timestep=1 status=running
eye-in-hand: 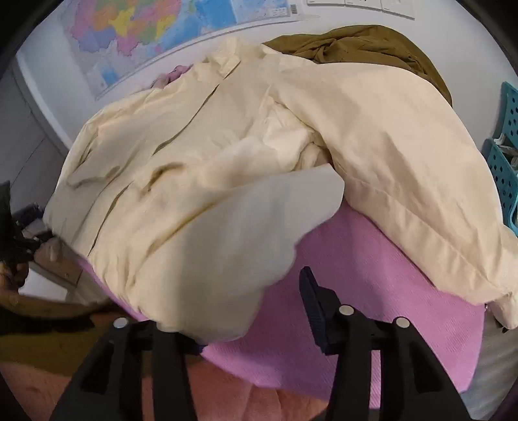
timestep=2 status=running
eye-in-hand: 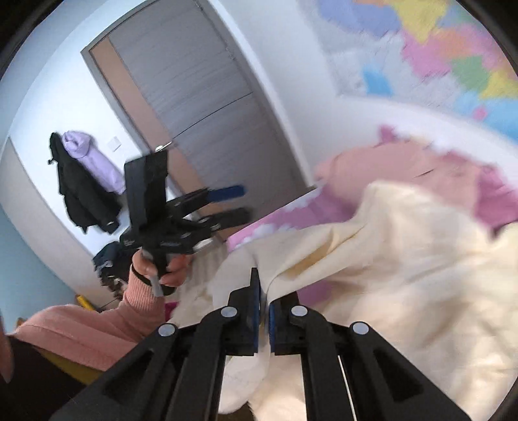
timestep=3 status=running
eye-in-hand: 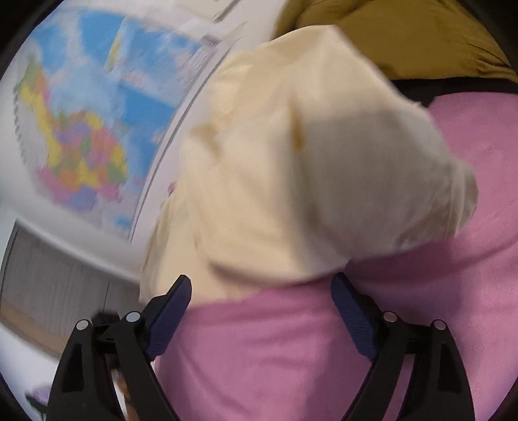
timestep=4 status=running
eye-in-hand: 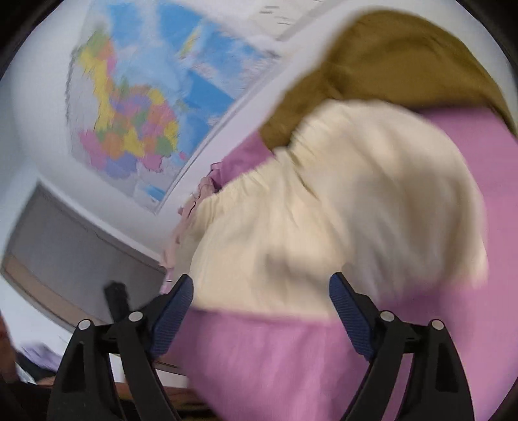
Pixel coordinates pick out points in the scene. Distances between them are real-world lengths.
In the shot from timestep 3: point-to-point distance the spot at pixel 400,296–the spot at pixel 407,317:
1.3 cm
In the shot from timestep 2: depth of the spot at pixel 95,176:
96.3 cm
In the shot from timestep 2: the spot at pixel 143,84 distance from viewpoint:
83.6 cm
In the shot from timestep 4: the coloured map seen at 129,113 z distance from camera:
44.4 cm
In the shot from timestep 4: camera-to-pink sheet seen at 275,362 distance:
15.6 cm
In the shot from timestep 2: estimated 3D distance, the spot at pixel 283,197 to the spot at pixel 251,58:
102.4 cm
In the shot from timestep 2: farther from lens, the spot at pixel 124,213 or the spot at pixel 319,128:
the spot at pixel 124,213
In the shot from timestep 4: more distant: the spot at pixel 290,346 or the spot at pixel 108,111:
the spot at pixel 108,111
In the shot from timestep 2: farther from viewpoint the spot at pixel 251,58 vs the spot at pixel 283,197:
the spot at pixel 283,197
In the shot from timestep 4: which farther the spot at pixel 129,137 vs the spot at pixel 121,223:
the spot at pixel 121,223
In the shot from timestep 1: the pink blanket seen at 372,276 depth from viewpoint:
13.7 cm
